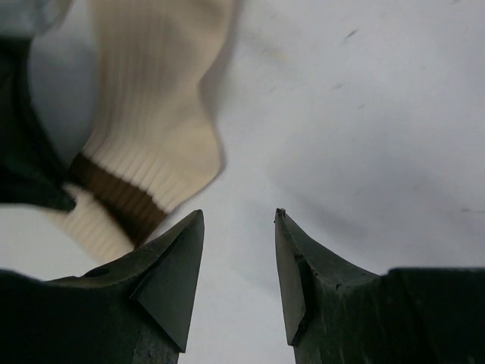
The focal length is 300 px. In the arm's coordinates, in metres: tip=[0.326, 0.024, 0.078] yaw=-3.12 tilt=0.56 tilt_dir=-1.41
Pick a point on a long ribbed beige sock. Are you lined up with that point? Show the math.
Long ribbed beige sock: at (150, 155)
Where the gripper would land: (250, 175)
Gap right in the picture ≈ -0.073 m
Gap up in the picture ≈ 0.015 m
Picture right, in the arm's axes = (cos(yaw), sin(yaw)) = (cos(-3.12), sin(-3.12)) = (-1.000, -0.022)
Picture up, in the arm's axes = (-sin(yaw), cos(yaw)) = (0.022, -1.000)
Move = gap right × picture right + gap up × picture up = -0.073 × (-1.000, -0.022) + 0.015 × (0.022, -1.000) = (0.073, -0.013) m
Target = tip + move = (0.326, 0.024) + (0.073, -0.013) = (0.399, 0.011) m
Distance to move = √(0.073² + (-0.013)²) = 0.074 m
Lined up (within 0.02 m)? 0.074 ≥ 0.02, so no
